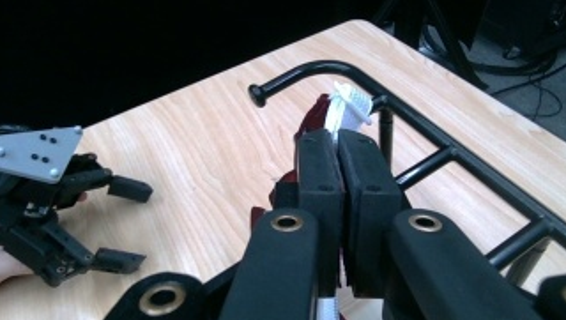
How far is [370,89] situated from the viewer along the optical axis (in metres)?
0.194

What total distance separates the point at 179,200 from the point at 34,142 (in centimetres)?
15.0

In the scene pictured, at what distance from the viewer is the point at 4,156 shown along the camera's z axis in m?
0.274

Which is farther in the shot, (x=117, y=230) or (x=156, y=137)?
(x=156, y=137)

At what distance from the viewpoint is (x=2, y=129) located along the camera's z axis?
29.8cm

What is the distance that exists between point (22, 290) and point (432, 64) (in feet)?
1.718

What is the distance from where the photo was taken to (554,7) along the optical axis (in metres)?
1.335

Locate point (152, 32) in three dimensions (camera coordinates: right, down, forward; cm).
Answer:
(-32.0, -31.6, 95.7)

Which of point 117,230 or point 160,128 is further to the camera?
point 160,128

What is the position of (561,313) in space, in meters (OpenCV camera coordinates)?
(0.038, 0.021, 0.051)

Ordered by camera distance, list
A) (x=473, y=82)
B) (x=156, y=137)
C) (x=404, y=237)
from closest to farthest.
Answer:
(x=404, y=237), (x=156, y=137), (x=473, y=82)

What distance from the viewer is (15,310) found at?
0.351 m

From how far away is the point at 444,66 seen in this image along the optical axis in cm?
148.8

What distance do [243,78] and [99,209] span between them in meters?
0.249

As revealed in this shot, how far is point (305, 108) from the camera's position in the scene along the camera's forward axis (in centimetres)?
48.0

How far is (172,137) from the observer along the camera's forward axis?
479 millimetres

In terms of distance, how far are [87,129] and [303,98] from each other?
11.20 inches
